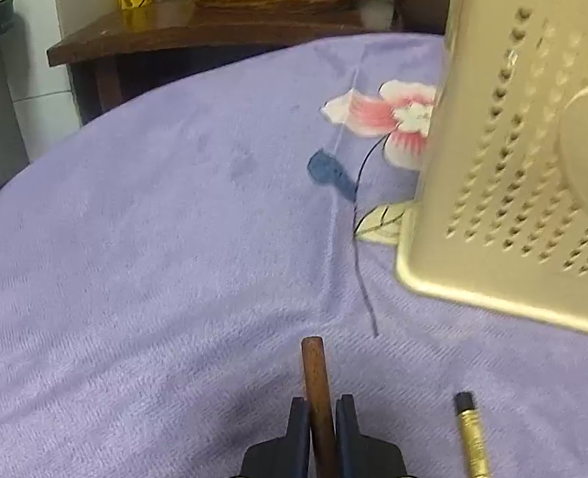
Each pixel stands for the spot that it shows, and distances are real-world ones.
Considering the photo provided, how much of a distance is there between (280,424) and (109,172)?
0.200 metres

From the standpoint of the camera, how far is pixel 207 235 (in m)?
0.208

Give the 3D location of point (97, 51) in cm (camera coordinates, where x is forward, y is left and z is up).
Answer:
(61.2, 34.0, 33.6)

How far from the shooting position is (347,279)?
188mm

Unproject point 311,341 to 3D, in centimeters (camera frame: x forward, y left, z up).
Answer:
(13.7, -0.6, -3.5)

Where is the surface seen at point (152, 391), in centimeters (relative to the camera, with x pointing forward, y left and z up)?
(14.6, 5.6, -5.7)

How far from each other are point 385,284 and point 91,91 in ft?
2.672

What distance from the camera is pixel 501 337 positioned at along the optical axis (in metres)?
0.167

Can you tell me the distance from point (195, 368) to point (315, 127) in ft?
0.650

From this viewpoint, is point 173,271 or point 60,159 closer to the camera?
point 173,271

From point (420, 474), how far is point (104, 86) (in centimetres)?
78.3

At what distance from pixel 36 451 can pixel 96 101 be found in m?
0.826

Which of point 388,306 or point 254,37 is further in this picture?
point 254,37

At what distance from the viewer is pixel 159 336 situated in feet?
0.540

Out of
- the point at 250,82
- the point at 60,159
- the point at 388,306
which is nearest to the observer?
the point at 388,306

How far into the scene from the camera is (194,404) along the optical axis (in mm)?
143

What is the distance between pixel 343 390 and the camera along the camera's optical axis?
0.486ft

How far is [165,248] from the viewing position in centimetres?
20.2

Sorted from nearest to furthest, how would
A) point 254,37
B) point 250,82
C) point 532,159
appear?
point 532,159, point 250,82, point 254,37

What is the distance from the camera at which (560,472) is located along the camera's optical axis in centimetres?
11.9

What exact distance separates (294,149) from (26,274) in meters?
0.179

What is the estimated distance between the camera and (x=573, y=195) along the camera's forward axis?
129 millimetres

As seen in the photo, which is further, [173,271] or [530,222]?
[173,271]
